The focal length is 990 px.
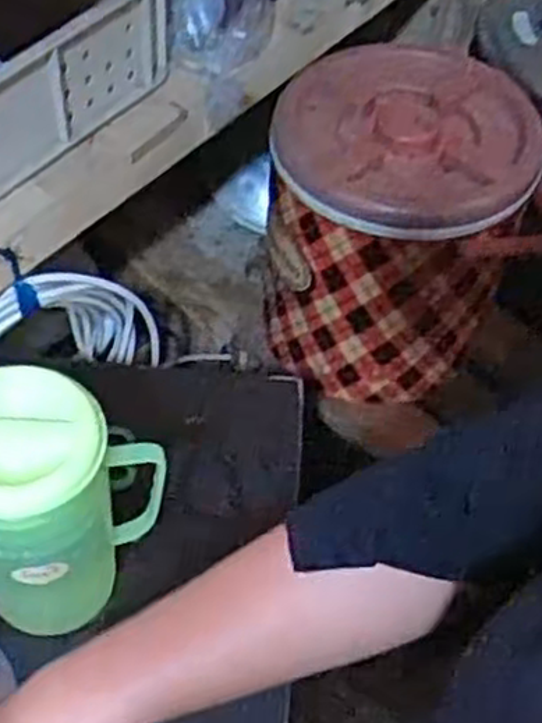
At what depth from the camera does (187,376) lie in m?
0.87

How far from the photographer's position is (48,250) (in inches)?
41.69

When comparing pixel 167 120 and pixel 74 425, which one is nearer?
pixel 74 425

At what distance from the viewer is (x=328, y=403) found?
3.895 feet

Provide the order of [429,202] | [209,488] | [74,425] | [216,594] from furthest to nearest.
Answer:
[429,202] → [209,488] → [74,425] → [216,594]

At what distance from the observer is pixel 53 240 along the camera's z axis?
41.58 inches

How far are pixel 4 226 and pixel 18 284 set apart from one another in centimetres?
6.3

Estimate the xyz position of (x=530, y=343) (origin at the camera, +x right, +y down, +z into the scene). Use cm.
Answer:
(33.7, -2.2, 132.7)

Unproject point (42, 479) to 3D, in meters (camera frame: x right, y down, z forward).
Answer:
(-0.137, 0.071, 0.582)

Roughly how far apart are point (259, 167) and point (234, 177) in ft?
0.15

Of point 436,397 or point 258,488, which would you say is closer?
point 258,488

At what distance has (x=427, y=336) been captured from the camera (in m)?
1.11

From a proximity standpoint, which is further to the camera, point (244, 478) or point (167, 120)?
point (167, 120)

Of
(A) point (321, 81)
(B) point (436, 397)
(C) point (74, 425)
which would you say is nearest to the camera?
(C) point (74, 425)

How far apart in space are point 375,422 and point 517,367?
0.25 m

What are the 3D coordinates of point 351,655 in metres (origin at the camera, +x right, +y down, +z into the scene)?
(0.039, 0.140, 0.464)

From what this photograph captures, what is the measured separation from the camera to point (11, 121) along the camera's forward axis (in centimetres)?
98.8

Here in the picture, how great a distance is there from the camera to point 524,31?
128.7 centimetres

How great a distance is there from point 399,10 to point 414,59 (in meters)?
0.37

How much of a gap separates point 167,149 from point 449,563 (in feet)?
2.59

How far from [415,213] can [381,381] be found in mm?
245

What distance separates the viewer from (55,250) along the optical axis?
1060mm

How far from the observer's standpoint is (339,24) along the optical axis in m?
1.31
